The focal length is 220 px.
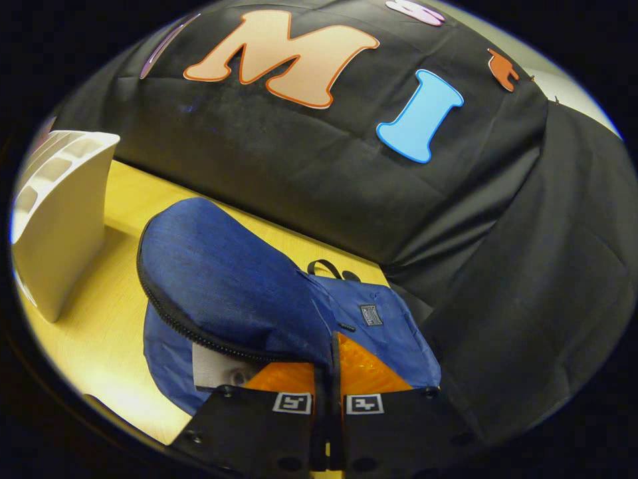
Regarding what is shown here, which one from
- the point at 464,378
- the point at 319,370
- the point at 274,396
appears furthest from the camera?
the point at 464,378

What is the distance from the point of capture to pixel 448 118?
1.328ft

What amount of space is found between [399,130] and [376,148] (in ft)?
0.259

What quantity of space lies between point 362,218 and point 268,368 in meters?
0.532

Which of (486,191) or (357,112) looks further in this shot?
(486,191)

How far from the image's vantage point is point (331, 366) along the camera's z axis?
9.4 cm

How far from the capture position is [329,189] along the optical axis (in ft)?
1.730

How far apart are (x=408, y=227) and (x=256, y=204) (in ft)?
1.440

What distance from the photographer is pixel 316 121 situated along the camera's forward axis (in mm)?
416

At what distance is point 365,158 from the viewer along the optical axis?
18.70 inches

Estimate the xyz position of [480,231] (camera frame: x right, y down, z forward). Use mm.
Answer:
(523, -35, 557)

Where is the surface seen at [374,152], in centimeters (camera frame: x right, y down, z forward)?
(13.0, -23.9, 46.6)

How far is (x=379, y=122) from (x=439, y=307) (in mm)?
694

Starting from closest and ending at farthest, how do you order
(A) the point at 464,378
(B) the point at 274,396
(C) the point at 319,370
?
(B) the point at 274,396, (C) the point at 319,370, (A) the point at 464,378

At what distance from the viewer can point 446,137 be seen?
43.6 cm

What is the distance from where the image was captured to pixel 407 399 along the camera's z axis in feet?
0.191

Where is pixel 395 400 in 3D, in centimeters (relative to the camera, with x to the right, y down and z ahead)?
(2.9, 7.3, 5.8)

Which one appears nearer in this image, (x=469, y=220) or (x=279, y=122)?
(x=279, y=122)

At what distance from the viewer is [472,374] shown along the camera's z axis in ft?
1.272

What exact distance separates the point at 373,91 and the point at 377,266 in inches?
23.24

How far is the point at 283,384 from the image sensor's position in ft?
0.251

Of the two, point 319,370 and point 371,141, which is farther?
point 371,141

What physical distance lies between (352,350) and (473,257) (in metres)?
0.692
